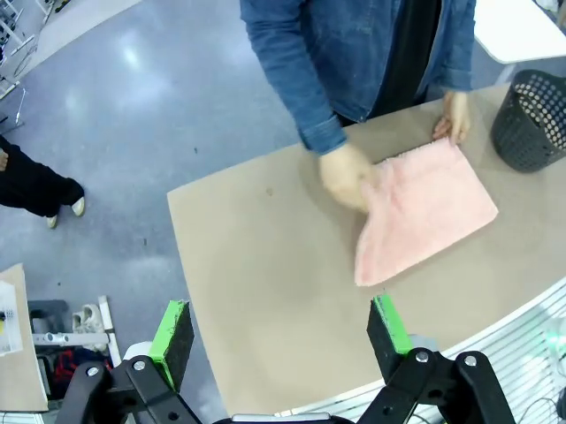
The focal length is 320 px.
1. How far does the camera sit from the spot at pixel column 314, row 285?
69.8 cm
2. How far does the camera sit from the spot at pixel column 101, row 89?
219.6 cm
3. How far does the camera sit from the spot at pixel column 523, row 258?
64.5 cm
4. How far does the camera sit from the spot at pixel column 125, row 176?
189.3 cm
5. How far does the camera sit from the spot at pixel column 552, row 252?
63.5 cm
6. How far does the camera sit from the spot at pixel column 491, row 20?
88.4 cm
